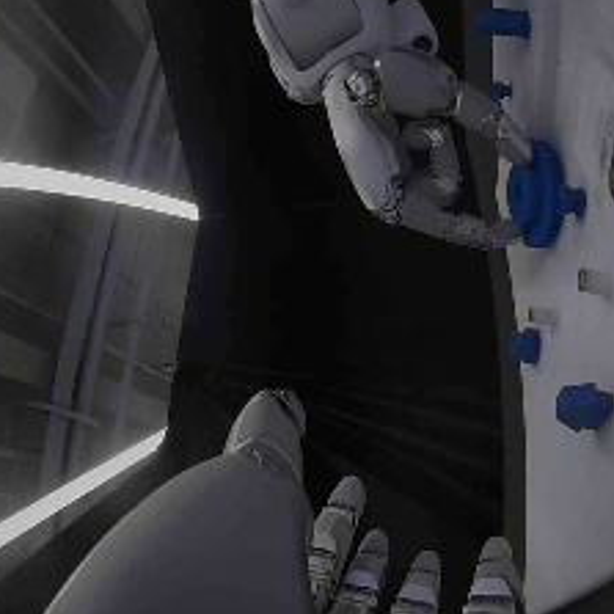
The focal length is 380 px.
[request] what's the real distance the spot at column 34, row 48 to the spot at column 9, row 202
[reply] That's roughly 0.94 metres.
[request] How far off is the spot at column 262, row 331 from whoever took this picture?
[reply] The camera is 1.42 metres from the spot at column 262, row 331.
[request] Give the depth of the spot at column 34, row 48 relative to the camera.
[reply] 1.99 metres or so.
